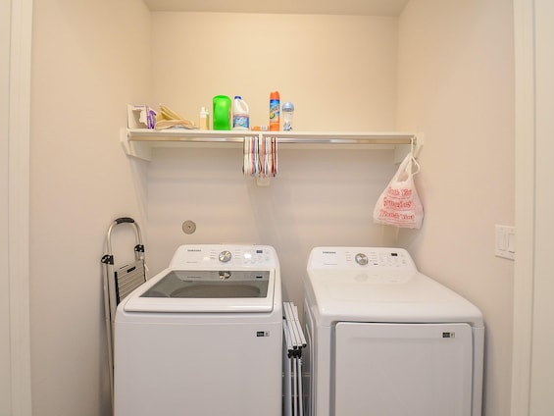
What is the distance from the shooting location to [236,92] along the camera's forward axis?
1.91 m

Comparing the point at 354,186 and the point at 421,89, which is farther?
the point at 354,186

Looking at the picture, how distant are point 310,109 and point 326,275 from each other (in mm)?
1281

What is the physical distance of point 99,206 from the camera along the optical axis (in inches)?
53.2

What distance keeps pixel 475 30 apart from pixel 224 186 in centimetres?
170

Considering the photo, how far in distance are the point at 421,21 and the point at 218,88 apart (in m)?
1.48

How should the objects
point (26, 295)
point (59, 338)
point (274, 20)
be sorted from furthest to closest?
point (274, 20)
point (59, 338)
point (26, 295)

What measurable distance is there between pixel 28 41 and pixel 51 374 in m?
1.33

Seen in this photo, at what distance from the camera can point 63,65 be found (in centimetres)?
111

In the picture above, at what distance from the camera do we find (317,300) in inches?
42.9

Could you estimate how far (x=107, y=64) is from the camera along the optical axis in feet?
4.58

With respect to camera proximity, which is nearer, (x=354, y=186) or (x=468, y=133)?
(x=468, y=133)

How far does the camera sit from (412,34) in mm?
1653

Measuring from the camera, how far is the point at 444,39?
1309 mm

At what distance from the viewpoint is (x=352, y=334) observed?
3.18ft

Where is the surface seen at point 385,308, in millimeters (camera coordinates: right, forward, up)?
(458, 994, -422)

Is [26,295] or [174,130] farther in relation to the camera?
[174,130]

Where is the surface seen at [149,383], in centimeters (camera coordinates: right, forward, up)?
(-54, 103, -74)

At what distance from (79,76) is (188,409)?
1.63 meters

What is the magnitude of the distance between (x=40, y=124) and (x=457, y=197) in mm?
1921

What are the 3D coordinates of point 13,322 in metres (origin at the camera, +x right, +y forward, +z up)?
(-0.93, 0.87, -0.40)

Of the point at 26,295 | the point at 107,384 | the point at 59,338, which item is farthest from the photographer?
the point at 107,384

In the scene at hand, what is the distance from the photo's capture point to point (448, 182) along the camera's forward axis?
1.26 m
